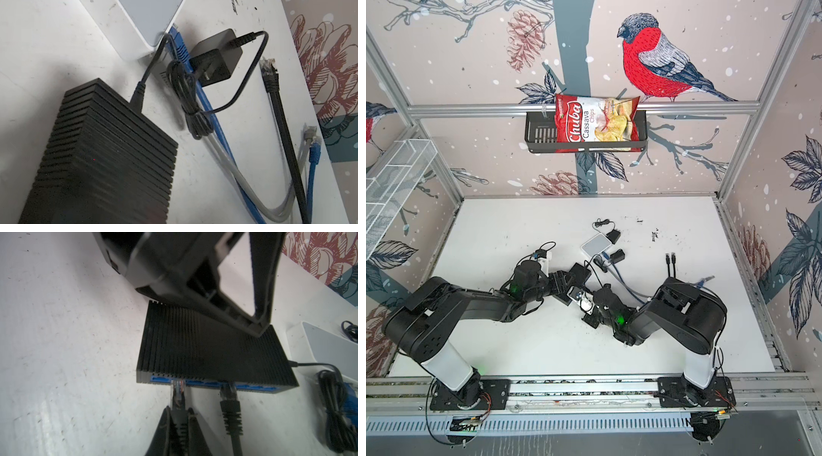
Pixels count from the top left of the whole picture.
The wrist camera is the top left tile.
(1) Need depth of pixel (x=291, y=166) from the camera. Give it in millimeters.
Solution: 408
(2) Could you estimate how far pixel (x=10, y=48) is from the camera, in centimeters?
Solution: 11.0
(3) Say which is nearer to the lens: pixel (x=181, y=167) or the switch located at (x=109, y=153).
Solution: switch located at (x=109, y=153)
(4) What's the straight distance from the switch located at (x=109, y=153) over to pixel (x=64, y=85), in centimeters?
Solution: 4.5
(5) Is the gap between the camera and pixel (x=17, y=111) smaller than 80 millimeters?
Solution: No.
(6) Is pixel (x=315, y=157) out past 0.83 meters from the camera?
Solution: No.
